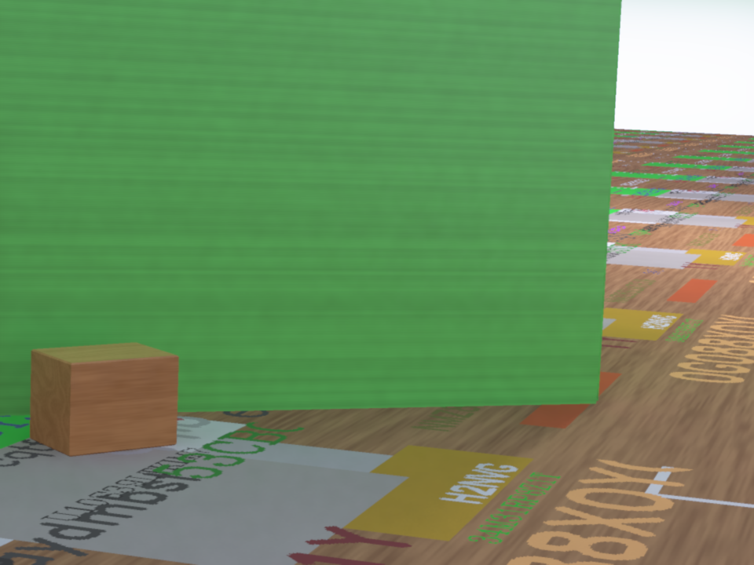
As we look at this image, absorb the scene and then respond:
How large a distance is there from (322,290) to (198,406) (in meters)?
0.059

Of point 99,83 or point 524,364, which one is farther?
point 524,364

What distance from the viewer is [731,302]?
0.948 meters

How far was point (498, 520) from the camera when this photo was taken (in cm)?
45.3

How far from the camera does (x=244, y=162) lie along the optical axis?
575 mm

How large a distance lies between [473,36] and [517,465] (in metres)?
0.163

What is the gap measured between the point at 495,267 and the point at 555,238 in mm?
26

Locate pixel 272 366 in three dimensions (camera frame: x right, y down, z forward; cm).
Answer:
(-3.7, 3.0, 58.7)

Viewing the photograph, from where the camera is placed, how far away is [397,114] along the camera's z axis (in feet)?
1.932

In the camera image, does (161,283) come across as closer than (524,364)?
Yes

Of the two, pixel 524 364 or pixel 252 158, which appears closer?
pixel 252 158

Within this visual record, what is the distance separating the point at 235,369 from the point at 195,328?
0.068 feet

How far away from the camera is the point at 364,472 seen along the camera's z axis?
1.648 feet

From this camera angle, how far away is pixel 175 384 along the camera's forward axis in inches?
20.64

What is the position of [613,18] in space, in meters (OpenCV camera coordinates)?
(0.086, -0.096, 0.609)

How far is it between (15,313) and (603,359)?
0.917 feet

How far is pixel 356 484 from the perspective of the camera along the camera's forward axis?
48.6 centimetres

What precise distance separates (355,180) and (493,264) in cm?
6.1

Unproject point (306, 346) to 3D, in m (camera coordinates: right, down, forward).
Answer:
(-0.025, 0.023, 0.590)

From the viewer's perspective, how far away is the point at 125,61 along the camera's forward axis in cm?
55.8

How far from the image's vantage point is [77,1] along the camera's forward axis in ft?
1.806
